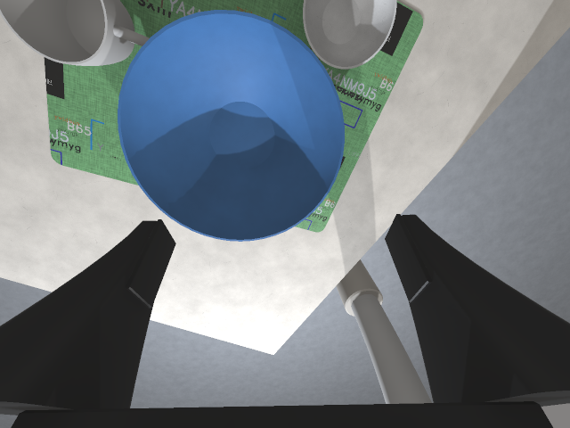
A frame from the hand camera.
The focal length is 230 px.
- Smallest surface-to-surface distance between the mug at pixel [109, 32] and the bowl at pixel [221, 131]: 2.3 centimetres
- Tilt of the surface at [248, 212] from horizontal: 51 degrees
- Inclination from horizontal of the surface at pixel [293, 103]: 46 degrees
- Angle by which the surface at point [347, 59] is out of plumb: 41 degrees
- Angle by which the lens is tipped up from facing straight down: 28 degrees
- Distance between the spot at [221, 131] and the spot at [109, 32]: 15.3 centimetres
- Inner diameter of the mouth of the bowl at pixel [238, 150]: 25.2 centimetres
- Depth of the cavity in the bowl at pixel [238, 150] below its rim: 9.3 centimetres
